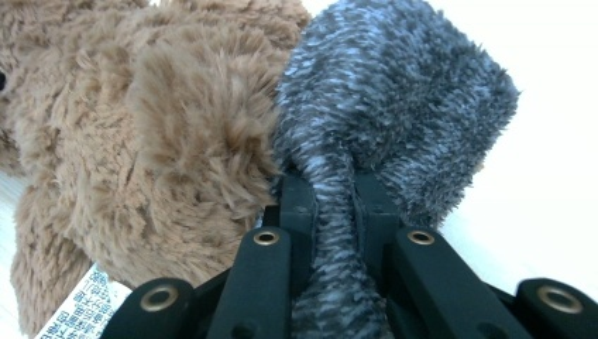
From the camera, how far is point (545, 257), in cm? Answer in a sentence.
Looking through the camera, point (545, 257) is about 16.9 cm away.
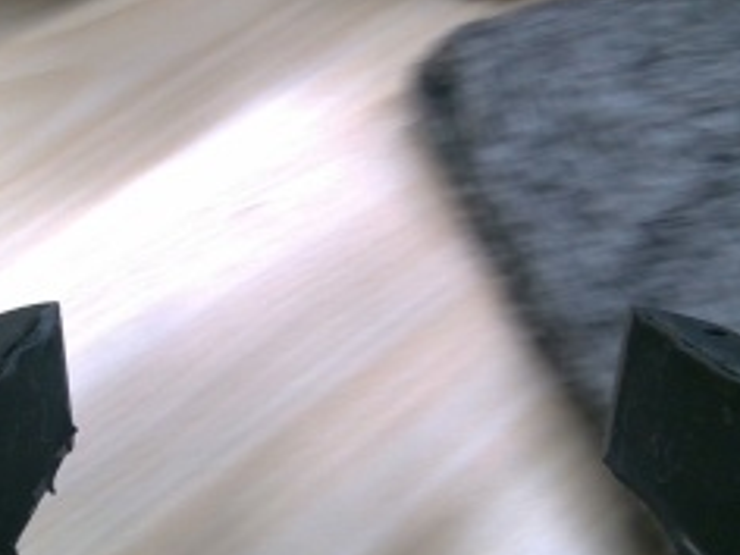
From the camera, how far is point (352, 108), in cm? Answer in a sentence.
Looking through the camera, point (352, 108) is about 17.5 cm away.
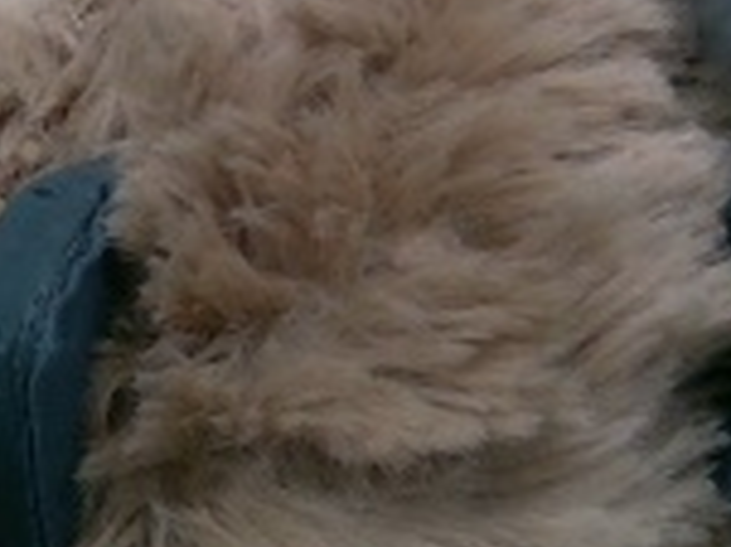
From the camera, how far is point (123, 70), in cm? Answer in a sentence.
Looking through the camera, point (123, 70) is about 10.8 cm away.
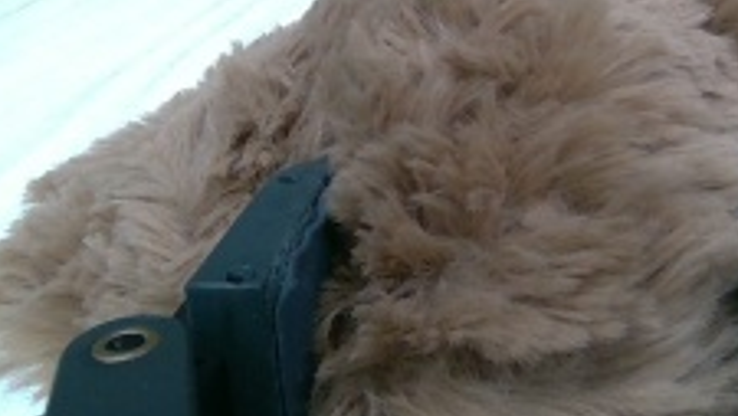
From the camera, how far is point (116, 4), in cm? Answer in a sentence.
Looking through the camera, point (116, 4) is about 24.2 cm away.
